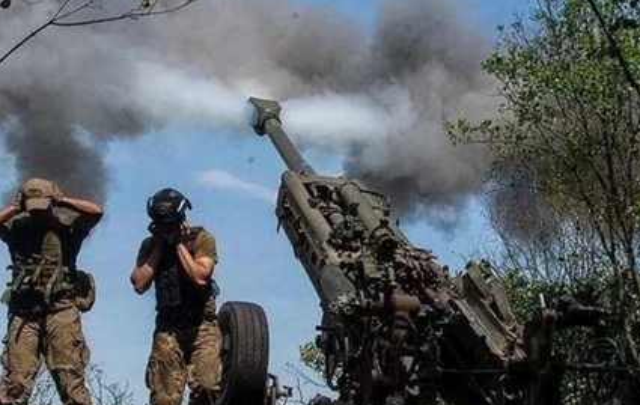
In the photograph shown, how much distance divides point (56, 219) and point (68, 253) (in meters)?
0.23

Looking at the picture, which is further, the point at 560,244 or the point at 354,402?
the point at 560,244

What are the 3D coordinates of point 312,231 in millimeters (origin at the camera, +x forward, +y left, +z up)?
(10073, 55, -209)

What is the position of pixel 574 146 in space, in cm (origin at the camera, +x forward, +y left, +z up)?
(1317, -244, 53)

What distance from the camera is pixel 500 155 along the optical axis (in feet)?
45.7

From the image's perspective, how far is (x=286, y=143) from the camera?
11.5m

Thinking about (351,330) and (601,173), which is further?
(601,173)

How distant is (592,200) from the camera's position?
13581 mm

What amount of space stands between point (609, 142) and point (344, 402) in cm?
600

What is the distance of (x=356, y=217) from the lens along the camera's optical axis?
32.8ft

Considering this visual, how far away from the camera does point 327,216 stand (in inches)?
406

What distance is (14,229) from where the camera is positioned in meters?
7.99

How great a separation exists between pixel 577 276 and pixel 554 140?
1.63 metres

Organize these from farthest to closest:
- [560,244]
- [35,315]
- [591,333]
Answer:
1. [560,244]
2. [591,333]
3. [35,315]

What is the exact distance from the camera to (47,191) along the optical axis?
26.1 feet

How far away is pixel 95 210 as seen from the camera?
807cm

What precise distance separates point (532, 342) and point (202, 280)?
1.97 metres

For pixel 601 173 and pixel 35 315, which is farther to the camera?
pixel 601 173

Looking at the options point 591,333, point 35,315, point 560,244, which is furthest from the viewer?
point 560,244

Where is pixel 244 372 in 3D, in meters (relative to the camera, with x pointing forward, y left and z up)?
(8.28, 0.45, -1.02)

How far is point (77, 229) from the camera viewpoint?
8075 millimetres

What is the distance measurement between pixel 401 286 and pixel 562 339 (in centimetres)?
393

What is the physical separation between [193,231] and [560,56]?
6.14 metres
